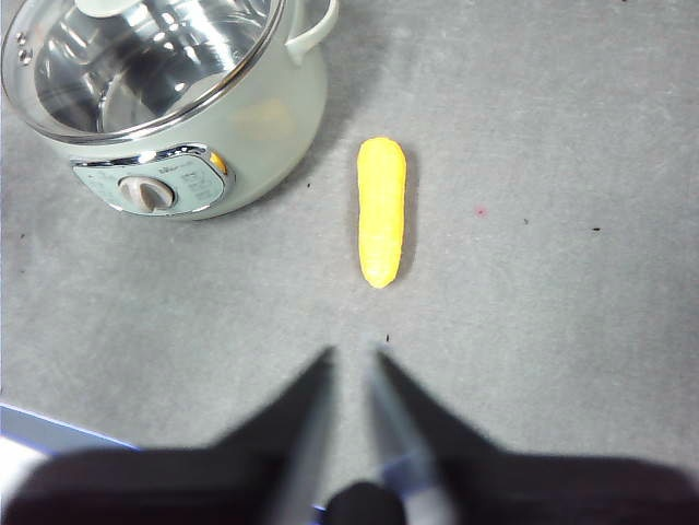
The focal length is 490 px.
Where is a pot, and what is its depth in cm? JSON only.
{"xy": [210, 126], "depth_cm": 35.0}
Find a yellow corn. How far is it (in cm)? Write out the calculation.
Pixel: (382, 164)
Edge pixels: (381, 138), (384, 286)
Size in the image = sqrt((384 - 381)^2 + (286 - 138)^2) = 148 px
Physical size: about 12.7 cm
Distance = focal length * physical size / size in the image = 490 * 12.7 / 148 = 42.0 cm
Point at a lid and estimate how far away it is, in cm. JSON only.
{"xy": [98, 70], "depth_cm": 45.9}
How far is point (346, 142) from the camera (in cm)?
46.9
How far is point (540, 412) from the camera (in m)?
0.348
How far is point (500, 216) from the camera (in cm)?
41.1
